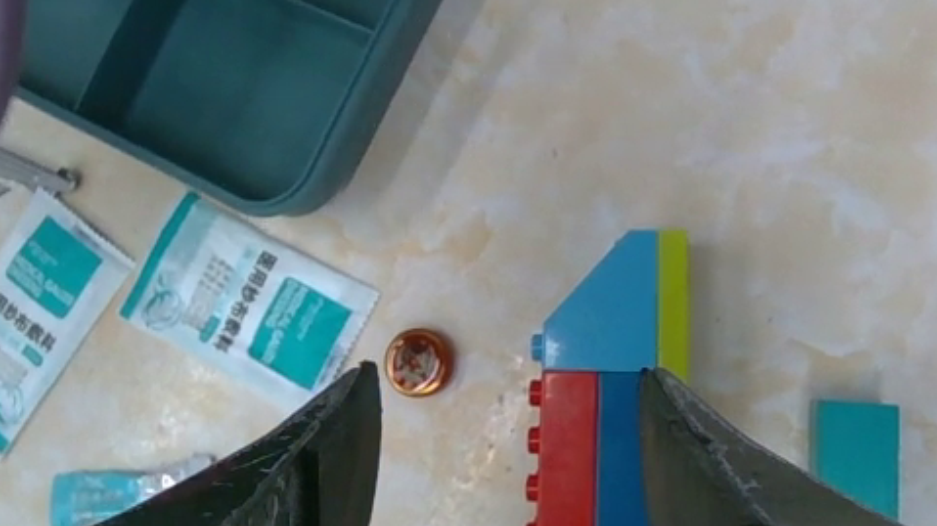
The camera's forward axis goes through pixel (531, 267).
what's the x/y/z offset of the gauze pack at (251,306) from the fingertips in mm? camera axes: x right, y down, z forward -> (-109, -5, 192)
